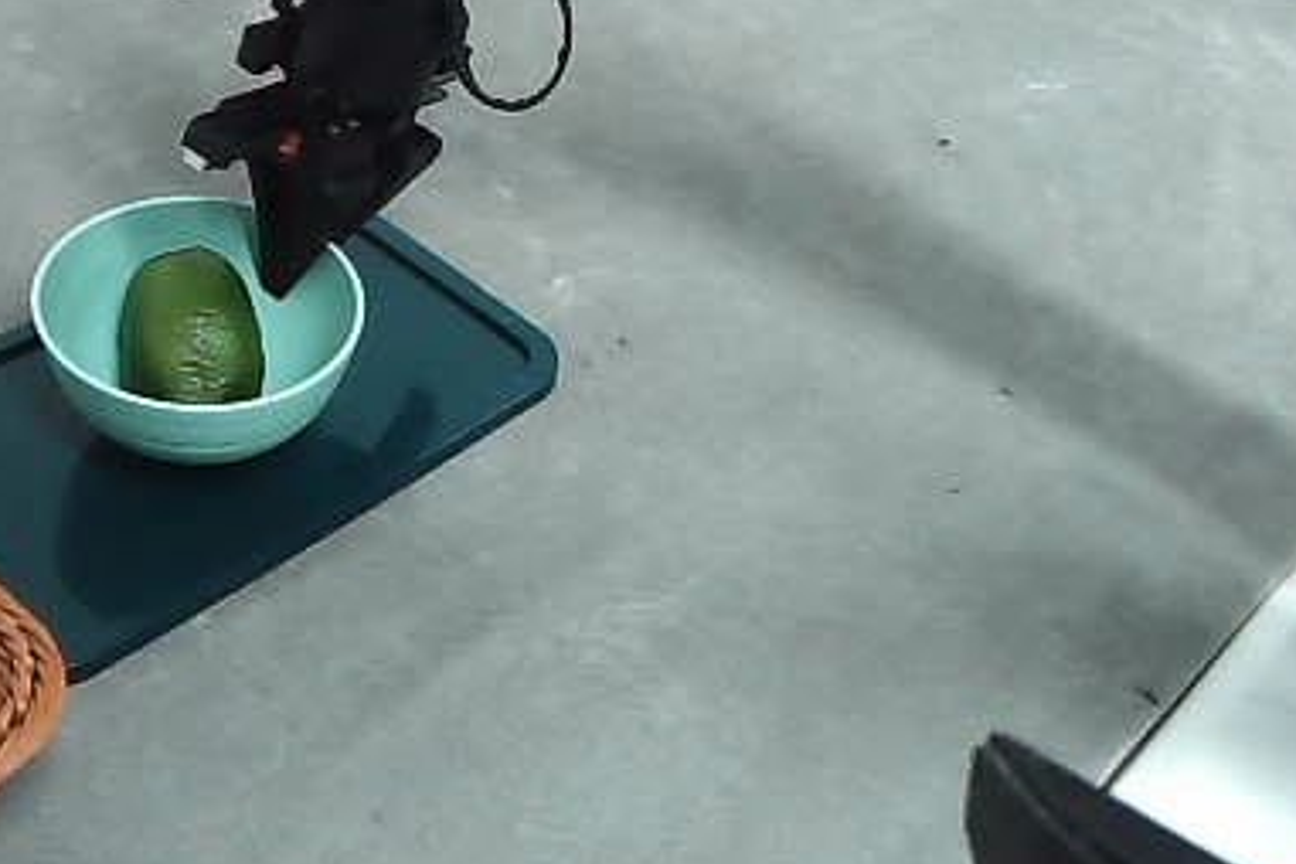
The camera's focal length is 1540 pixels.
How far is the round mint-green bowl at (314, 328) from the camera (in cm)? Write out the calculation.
Physical size ≈ 12.0 cm
Opposite edges: (47, 258), (332, 395)
Size in pixels = √((332 - 47)² + (395 - 258)²) = 316 px
Depth = focal length · physical size / size in pixels = 1540 · 12.0 / 316 = 58.5 cm
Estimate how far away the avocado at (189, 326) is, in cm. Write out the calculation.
Physical size ≈ 5.2 cm
Opposite edges: (120, 326), (256, 326)
Size in pixels = 256 - 120 = 136 px
Depth = focal length · physical size / size in pixels = 1540 · 5.2 / 136 = 58.9 cm
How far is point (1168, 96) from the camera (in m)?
0.867
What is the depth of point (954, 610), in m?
0.572
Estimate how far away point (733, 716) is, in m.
0.529
